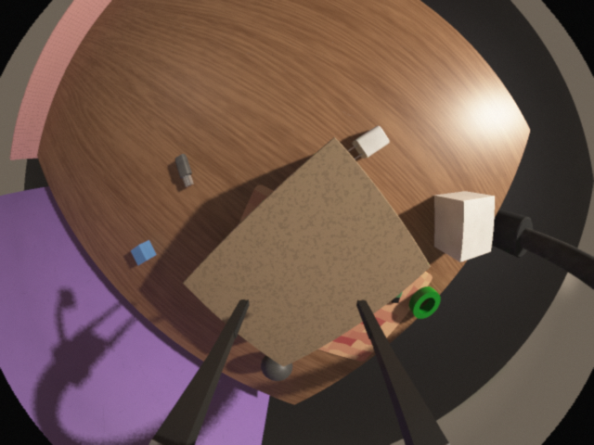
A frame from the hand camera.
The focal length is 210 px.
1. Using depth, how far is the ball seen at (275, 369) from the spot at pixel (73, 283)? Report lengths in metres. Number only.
0.612
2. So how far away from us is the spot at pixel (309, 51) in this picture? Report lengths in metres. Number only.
0.220
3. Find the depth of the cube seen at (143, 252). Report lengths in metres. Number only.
0.267
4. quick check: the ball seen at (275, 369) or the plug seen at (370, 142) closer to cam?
plug
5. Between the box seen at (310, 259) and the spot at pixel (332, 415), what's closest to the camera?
box seen at (310, 259)
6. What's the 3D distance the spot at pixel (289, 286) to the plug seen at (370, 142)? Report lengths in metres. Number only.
0.189
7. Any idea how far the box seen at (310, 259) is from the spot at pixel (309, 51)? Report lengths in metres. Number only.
0.278
